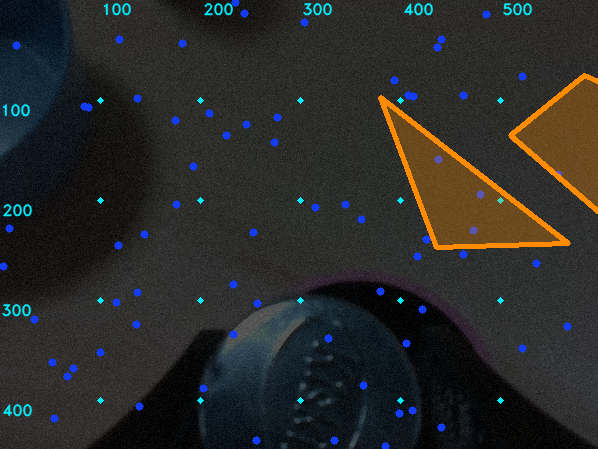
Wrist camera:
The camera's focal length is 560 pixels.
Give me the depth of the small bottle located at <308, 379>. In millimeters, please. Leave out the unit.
95

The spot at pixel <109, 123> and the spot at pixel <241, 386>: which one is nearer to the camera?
spot at pixel <241, 386>

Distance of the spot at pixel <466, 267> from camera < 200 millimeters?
no

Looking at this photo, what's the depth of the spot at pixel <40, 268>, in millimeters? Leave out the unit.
217

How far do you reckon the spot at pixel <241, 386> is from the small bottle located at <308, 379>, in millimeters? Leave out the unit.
11

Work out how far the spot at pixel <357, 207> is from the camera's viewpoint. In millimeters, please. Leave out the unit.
244

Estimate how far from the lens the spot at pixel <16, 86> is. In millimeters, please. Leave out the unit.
235

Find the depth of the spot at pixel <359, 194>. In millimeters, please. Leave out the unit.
246

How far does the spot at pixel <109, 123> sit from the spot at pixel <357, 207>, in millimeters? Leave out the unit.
111

